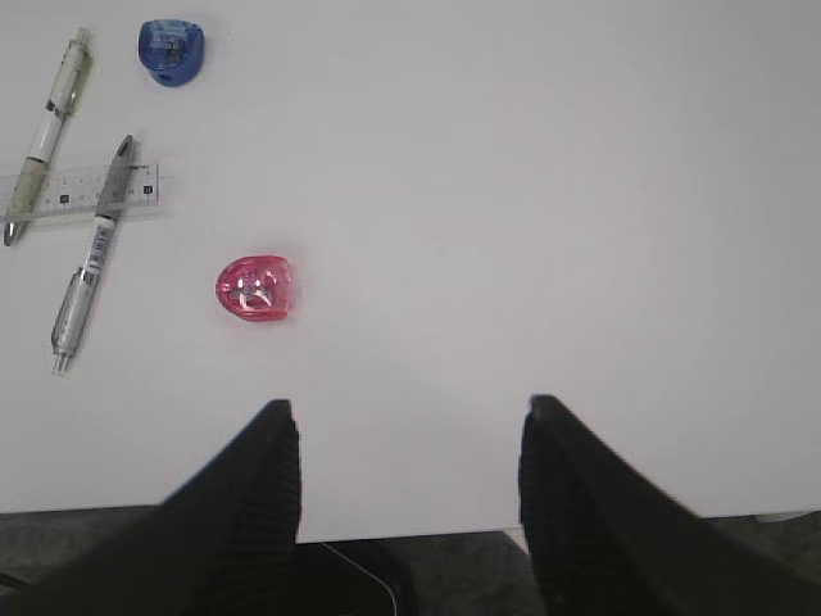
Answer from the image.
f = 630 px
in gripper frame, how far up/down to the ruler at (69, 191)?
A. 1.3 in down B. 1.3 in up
A.
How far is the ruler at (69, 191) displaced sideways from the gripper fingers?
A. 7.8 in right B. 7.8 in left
B.
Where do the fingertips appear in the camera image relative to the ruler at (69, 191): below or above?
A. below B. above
A.
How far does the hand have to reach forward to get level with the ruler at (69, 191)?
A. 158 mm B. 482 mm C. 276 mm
C.
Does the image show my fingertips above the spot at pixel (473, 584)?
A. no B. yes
B.
